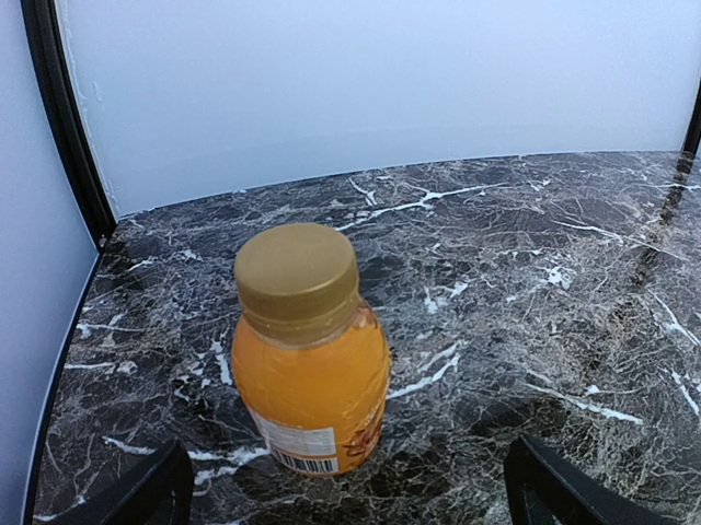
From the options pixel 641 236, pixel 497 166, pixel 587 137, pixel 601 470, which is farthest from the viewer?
pixel 587 137

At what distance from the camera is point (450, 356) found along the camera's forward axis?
225 millimetres

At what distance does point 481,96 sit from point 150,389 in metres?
0.508

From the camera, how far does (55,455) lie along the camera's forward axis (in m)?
0.165

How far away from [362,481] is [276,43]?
41.6 centimetres

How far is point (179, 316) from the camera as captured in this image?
26.3cm

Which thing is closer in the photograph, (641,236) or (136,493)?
(136,493)

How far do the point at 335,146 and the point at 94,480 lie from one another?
42.5cm

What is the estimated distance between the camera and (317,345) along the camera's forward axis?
117 mm

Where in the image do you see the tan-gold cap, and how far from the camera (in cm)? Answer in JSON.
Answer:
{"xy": [296, 268], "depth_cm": 11.4}

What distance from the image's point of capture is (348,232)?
1.117 ft

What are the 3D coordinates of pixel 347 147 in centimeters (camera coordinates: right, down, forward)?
(0.8, -14.8, 46.1)

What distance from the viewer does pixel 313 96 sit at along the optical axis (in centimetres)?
41.4

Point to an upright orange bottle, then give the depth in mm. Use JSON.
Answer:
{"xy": [312, 394], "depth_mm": 122}

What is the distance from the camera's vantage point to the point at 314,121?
17.02 inches

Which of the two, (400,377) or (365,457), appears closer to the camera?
(365,457)

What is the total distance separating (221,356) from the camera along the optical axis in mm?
234

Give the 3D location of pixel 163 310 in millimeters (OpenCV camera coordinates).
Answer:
(-138, 36, 269)

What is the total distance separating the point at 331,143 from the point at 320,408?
1.265ft
